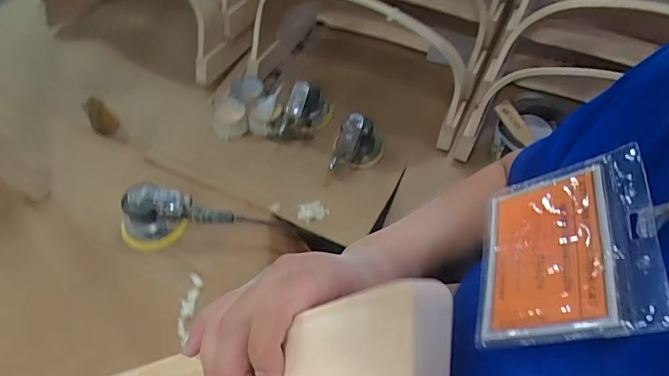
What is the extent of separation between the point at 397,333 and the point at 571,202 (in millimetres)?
124

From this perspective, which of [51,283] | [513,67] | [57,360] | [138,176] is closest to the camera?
[57,360]

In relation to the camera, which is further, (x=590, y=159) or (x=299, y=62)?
(x=299, y=62)

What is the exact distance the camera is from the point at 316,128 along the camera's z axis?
105.3 cm

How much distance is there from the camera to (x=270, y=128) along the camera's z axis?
1.036 meters

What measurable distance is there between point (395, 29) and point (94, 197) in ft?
2.536

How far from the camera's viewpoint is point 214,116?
1.094 meters

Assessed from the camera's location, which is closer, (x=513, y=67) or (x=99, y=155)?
(x=99, y=155)

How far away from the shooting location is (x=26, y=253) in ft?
2.728

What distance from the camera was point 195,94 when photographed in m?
1.139

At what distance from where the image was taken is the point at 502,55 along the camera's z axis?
937 millimetres

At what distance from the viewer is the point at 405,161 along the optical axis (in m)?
1.023

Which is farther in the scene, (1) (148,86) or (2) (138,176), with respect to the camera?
(1) (148,86)

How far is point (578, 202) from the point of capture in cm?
22.8

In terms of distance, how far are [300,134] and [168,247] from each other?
390mm

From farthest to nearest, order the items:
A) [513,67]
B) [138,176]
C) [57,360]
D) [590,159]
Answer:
[513,67], [138,176], [57,360], [590,159]

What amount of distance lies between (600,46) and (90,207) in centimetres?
113.9

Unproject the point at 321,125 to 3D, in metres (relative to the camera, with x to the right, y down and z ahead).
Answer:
(-0.028, -0.142, 1.050)

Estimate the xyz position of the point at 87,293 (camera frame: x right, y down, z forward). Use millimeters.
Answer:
(-422, 181, 786)

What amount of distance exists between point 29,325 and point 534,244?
2.747 ft

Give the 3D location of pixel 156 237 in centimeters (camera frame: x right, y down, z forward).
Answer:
(-32.2, 9.0, 83.3)

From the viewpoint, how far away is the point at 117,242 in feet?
2.735

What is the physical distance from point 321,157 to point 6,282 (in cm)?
63.4
